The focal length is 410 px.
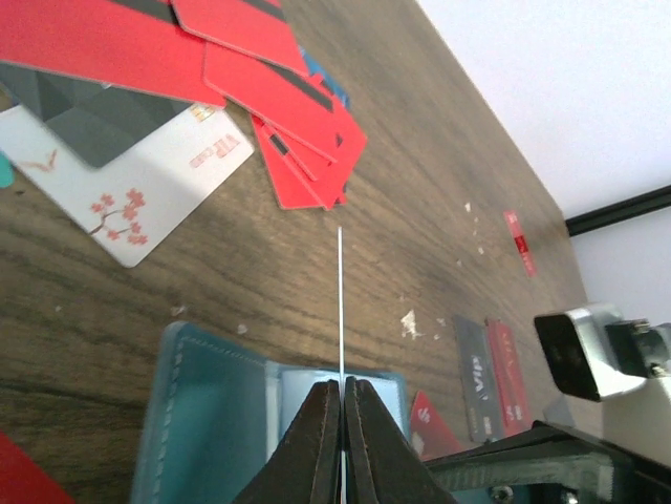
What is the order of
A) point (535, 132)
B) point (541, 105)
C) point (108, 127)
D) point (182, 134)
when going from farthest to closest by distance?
point (535, 132) → point (541, 105) → point (182, 134) → point (108, 127)

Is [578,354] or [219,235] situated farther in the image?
[578,354]

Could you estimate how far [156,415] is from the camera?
0.389 feet

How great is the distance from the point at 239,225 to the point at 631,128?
750 mm

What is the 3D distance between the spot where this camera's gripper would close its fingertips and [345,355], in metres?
0.098

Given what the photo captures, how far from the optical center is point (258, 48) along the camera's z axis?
21.1 cm

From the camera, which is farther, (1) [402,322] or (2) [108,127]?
(1) [402,322]

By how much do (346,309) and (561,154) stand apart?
685 millimetres

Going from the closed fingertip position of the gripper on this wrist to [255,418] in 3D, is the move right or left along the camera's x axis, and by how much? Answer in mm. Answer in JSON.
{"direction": "left", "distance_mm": 30}

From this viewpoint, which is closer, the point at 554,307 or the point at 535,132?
the point at 554,307

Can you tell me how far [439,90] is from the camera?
455mm

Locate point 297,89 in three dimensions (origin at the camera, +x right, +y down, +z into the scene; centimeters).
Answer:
(-2.4, -9.2, 22.7)

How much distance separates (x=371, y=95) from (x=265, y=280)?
0.201 metres

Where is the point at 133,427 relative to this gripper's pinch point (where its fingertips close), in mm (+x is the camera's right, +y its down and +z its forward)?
(-58, 14, 19)

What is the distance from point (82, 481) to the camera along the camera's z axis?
0.333 feet

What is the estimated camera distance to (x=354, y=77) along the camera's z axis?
29.9 cm

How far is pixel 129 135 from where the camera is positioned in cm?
14.0

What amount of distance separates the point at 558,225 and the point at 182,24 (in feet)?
2.529

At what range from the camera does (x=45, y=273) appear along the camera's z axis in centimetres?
11.0

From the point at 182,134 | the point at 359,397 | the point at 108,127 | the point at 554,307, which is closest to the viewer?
the point at 359,397

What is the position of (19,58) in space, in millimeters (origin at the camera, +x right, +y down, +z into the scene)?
(-95, -58, 121)

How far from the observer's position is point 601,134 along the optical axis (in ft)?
2.240

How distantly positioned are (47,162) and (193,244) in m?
0.050

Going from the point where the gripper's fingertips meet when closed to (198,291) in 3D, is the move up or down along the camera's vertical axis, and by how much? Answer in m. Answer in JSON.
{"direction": "up", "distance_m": 0.022}

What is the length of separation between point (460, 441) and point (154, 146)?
0.230 m

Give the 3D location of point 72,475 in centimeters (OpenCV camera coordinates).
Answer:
(-6.6, 5.4, 10.0)

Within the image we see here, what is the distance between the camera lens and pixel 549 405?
397mm
